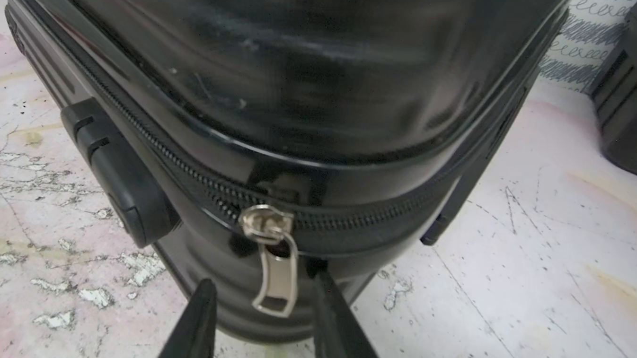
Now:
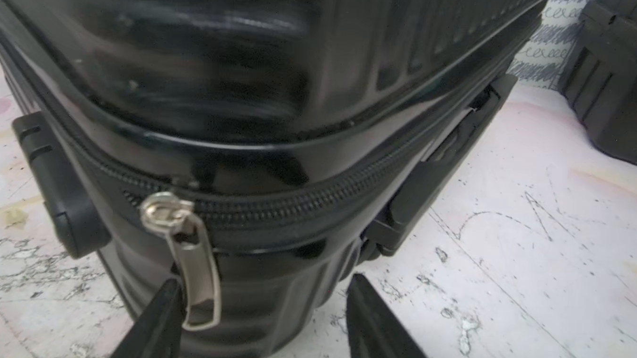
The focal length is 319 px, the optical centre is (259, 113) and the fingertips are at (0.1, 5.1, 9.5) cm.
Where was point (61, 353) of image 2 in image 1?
[51, 243]
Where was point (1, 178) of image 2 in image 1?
[27, 106]
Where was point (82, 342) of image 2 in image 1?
[67, 238]
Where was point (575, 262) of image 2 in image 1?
[532, 256]
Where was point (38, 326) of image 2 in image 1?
[37, 221]
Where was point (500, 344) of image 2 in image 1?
[424, 308]
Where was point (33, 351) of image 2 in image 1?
[30, 238]
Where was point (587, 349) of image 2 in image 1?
[509, 327]
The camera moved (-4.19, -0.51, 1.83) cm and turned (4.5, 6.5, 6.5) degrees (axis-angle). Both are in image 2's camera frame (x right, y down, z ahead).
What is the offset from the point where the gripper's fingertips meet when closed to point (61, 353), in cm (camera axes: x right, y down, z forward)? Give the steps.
In image 1: (51, 243)
Lens distortion: small
With the camera's turn undone = (51, 243) rotated by (-4.5, -6.5, -6.5) degrees = (5, 314)
Disparity in x = 5 - 61 = -56 px
Pixels from centre = 5 - 259 = -254 px
Depth = (focal length · move right - pixels from centre · move ahead) / disparity = (319 · (-4.19) - (-254) · 1.83) / (-56) = (-1336.61 - (-464.82)) / (-56) = -871.79 / (-56) = 15.6 cm
Right of the camera ≈ -9.7 cm
Down from the camera ≈ 11.0 cm
From the fingertips = (right, down, depth) - fingertips = (-9.7, 11.0, 15.6) - (0.1, 5.1, 9.5) = (-9.8, 5.9, 6.1) cm
Between the fingers? no
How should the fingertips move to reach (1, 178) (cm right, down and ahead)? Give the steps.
In image 1: (27, 106)
Lens distortion: small
With the camera's turn undone = (27, 106) rotated by (-4.5, -6.5, -6.5) degrees = (-33, 163)
Disparity in x = -33 - 1 = -34 px
Pixels from centre = -33 - 259 = -292 px
Depth = (focal length · move right - pixels from centre · move ahead) / disparity = (319 · (-4.19) - (-292) · 1.83) / (-34) = (-1336.61 - (-534.36)) / (-34) = -802.25 / (-34) = 23.6 cm
Right of the camera ≈ -19.1 cm
Down from the camera ≈ 4.6 cm
From the fingertips = (right, down, depth) - fingertips = (-19.1, 4.6, 23.6) - (0.1, 5.1, 9.5) = (-19.2, -0.5, 14.1) cm
Between the fingers? no
